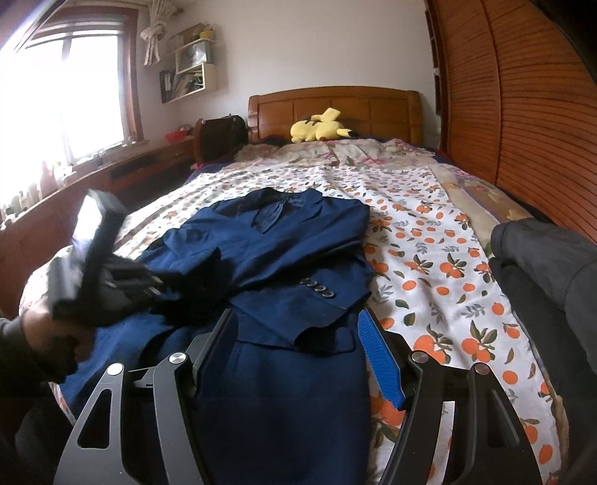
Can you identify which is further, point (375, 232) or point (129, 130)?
point (129, 130)

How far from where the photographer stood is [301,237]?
422mm

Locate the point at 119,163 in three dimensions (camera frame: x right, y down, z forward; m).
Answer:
(-1.181, -0.596, 1.084)

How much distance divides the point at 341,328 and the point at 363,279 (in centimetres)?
10.1

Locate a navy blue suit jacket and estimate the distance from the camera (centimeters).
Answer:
(291, 243), 40.5 centimeters

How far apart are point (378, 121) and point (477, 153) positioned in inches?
37.27

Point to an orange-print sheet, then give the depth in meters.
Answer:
(429, 261), 0.349 meters

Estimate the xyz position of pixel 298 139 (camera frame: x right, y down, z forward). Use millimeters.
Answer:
(-2, -865, 1589)

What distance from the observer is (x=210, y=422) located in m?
0.144

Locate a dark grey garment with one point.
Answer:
(541, 261)

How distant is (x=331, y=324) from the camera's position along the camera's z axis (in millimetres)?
237

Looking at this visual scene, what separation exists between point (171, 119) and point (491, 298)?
2.698 m

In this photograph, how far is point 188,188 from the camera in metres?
1.031

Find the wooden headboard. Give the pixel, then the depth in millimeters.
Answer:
(336, 105), 1571 millimeters

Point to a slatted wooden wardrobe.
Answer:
[522,112]

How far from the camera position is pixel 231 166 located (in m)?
1.298

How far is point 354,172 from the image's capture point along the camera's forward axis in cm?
88.2

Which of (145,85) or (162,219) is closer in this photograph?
(162,219)

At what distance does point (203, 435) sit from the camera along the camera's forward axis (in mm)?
133

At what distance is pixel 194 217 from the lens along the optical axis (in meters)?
0.558

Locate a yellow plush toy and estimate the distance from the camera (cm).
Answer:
(319, 127), 153.1 cm

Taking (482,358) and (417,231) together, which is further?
(417,231)

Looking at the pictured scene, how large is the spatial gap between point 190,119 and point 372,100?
1822 millimetres
